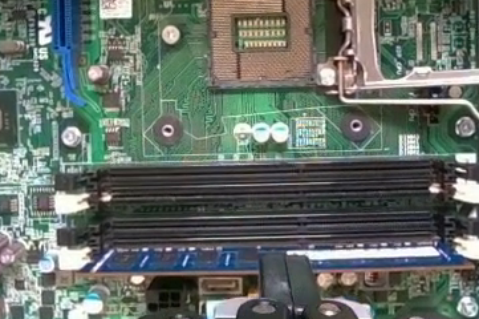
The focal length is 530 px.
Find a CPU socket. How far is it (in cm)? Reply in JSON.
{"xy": [266, 28], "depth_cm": 20.8}
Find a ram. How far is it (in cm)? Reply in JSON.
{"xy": [220, 257], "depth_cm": 19.6}
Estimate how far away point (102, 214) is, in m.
0.20
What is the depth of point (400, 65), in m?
0.21
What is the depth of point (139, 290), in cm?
21.2
